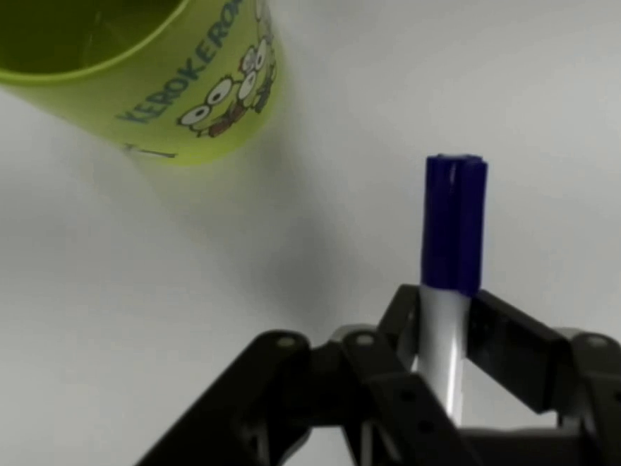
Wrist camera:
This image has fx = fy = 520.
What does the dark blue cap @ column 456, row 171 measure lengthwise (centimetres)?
3.9 cm
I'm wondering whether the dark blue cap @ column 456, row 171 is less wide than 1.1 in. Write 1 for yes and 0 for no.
1
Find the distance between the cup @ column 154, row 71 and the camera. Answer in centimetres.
13.1 cm
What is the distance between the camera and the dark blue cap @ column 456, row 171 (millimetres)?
148 mm
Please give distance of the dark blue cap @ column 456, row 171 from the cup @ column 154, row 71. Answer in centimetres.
8.4 cm
